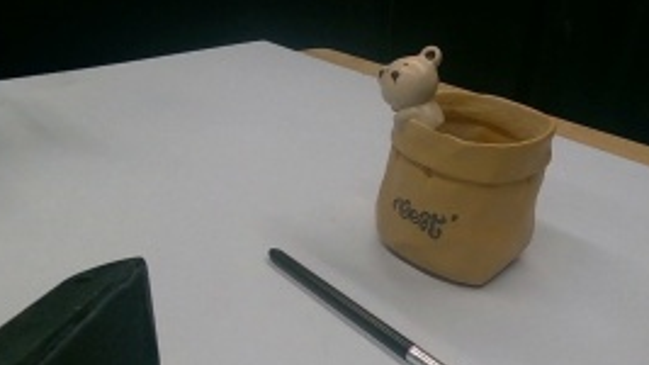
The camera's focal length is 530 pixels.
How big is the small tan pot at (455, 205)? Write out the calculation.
True size ≈ 10.0 cm
Opposite edges: (441, 275), (483, 95)
Size in the image = √((483 − 441)² + (275 − 95)²) = 185 px
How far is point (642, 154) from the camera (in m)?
0.469
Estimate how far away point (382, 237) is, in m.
0.290
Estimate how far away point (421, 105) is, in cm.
24.6
